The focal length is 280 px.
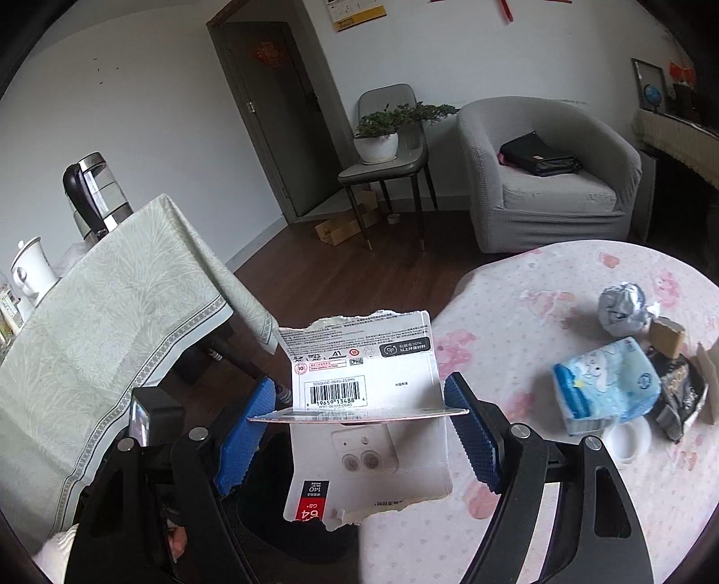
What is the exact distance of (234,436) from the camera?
0.07 meters

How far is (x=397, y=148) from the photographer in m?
1.24

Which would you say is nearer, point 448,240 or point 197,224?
point 448,240

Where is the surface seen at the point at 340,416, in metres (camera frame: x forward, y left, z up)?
(0.102, 0.007, -0.045)

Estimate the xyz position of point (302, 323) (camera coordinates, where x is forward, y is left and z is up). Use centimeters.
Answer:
(117.3, 24.3, -8.7)

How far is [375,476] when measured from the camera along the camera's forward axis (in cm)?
11.0

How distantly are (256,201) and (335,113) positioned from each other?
122.9cm

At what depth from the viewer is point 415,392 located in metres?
0.12

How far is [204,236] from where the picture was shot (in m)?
1.66

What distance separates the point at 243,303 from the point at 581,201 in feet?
3.55

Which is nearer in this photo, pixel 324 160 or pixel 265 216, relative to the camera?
pixel 265 216

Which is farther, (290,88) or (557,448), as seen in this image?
(290,88)

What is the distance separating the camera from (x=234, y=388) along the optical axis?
3.234ft

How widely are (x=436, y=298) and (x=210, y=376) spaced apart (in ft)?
3.35

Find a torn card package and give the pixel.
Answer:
(364,382)

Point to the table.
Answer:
(550, 507)

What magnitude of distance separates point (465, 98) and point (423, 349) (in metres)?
1.52

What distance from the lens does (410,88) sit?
1.12 m

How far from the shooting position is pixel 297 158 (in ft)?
7.20
